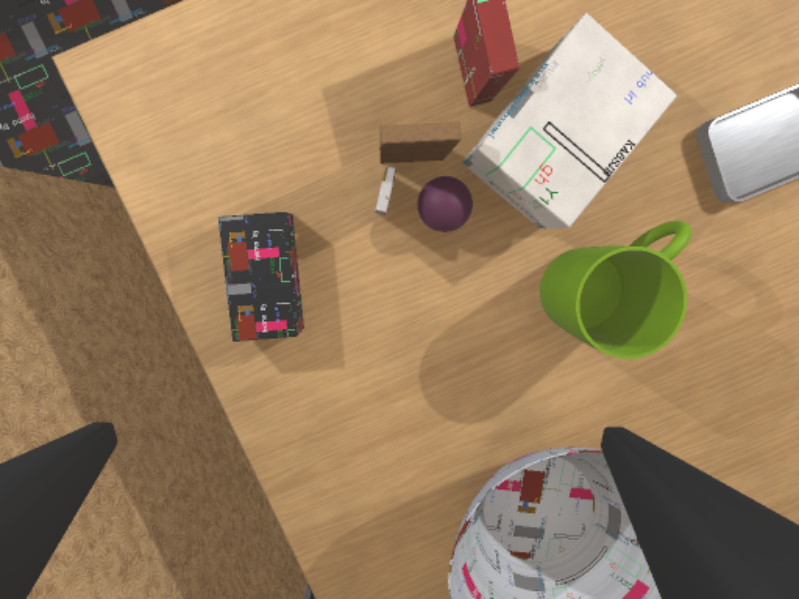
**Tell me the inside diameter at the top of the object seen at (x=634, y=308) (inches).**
2.8

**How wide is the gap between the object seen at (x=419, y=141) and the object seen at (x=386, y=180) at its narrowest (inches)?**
0.3

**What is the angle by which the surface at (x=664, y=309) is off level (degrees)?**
89

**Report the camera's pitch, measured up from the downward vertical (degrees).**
7

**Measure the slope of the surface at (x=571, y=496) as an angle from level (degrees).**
0

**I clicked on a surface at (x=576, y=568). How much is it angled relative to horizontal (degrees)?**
62

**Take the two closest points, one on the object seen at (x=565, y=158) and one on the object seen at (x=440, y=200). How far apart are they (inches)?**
0.6

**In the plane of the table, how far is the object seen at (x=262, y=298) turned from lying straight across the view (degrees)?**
86

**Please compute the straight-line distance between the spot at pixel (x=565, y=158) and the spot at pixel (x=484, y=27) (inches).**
3.9

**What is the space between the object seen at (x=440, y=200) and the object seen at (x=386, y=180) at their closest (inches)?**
0.8

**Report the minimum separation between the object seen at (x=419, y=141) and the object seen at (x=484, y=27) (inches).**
1.4

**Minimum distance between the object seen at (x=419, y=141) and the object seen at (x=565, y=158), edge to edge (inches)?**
0.6

